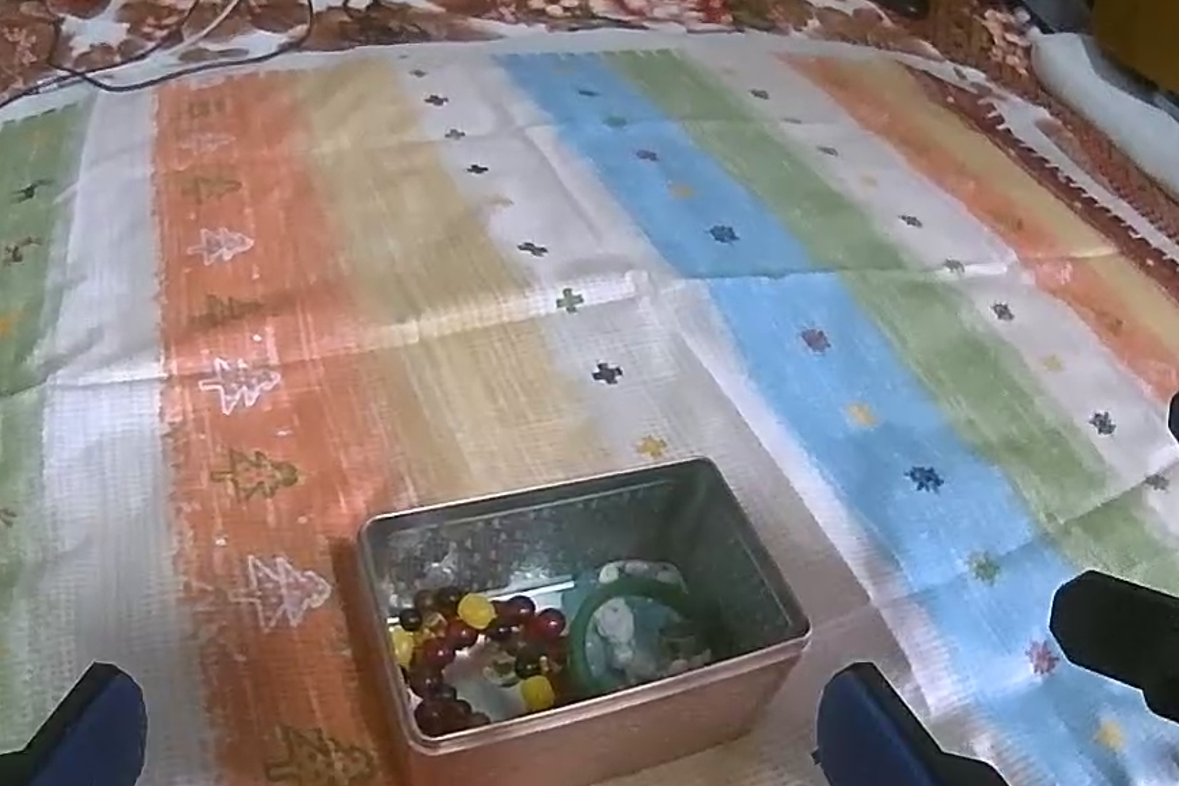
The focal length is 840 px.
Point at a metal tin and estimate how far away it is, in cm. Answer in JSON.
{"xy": [680, 511], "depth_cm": 33.4}
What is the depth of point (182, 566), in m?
0.336
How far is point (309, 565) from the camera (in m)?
0.348
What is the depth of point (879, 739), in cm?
9.1
